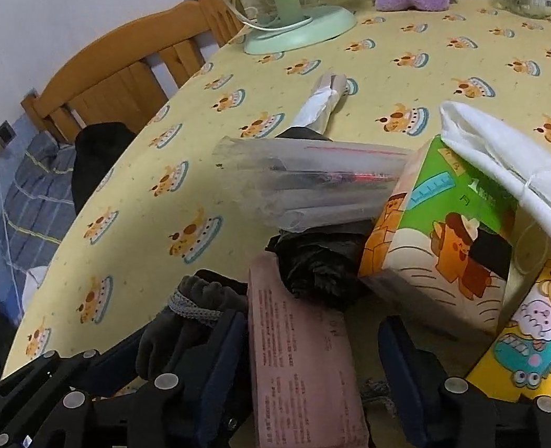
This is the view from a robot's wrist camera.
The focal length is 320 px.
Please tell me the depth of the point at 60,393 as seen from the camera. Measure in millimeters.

~97 mm

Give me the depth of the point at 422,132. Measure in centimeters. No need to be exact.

~19 cm

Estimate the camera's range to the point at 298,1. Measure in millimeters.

~389 mm

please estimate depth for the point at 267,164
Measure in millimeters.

~117 mm

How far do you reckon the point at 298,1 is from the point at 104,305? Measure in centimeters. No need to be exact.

~45 cm

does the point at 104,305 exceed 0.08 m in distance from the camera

Yep

